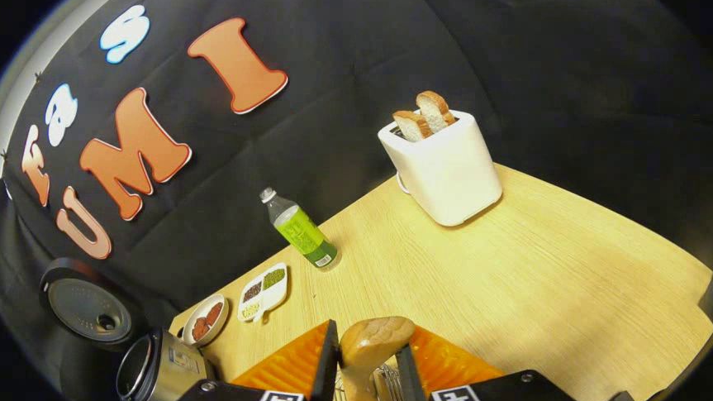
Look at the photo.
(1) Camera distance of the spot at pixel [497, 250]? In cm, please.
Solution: That's 31.0 centimeters.
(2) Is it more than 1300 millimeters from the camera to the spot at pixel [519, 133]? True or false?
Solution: False.
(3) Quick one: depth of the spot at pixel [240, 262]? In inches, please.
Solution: It's roughly 30.5 inches from the lens.
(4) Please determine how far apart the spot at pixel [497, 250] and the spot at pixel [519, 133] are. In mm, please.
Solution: The distance is about 539 millimeters.
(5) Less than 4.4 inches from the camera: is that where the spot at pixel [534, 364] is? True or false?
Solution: False.
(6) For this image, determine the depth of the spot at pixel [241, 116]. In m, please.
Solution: It's 0.603 meters away.
